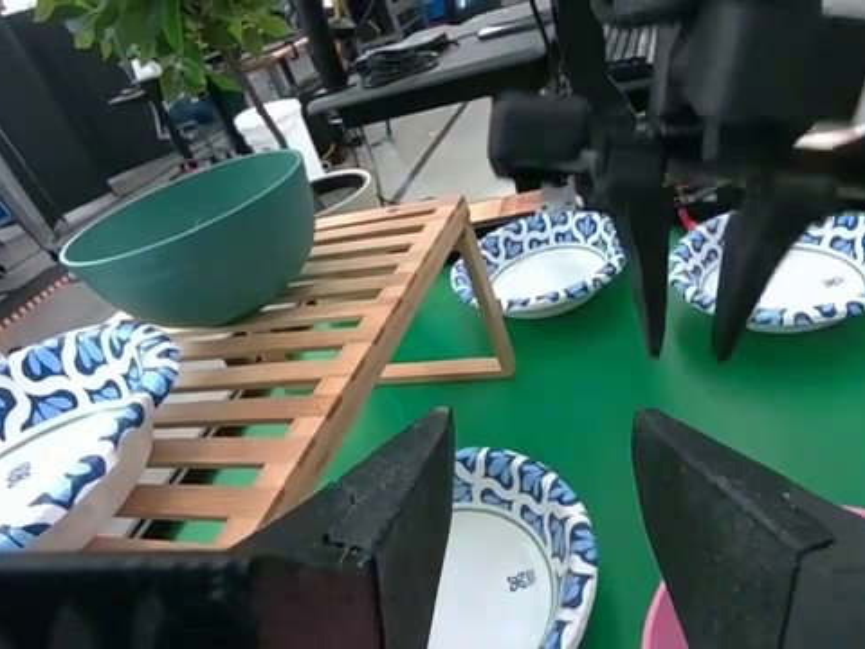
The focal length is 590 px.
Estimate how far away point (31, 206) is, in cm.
425.1
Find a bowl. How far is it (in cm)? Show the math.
Location: (195, 253)
Opposite edges: (102, 298), (312, 201)
Apparent size = sqrt((312 - 102)^2 + (298 - 201)^2) = 231 px
Actual size: about 12.8 cm
Distance from the camera = focal length * actual size / apparent size = 590 * 12.8 / 231 = 32.7 cm
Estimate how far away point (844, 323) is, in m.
0.453
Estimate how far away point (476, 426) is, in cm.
47.5
